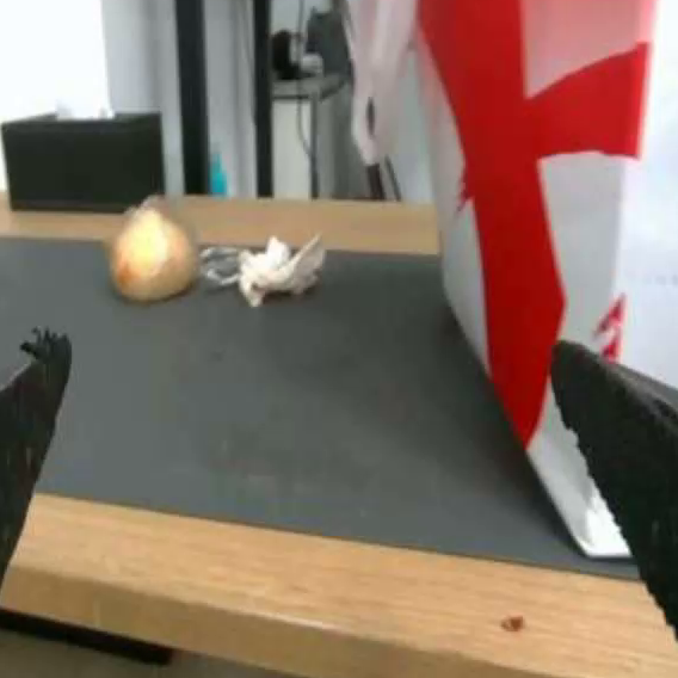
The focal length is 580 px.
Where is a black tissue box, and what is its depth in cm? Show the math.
Pixel: (68, 165)
Edge pixels: (5, 164), (163, 161)
Apparent span = √((163 − 5)² + (164 − 161)²) = 158 px
Real span ≈ 22.8 cm
Depth = focal length × real span ÷ apparent span = 580 × 22.8 ÷ 158 = 83.7 cm
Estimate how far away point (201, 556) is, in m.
0.288
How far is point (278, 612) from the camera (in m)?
0.264
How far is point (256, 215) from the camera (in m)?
0.809
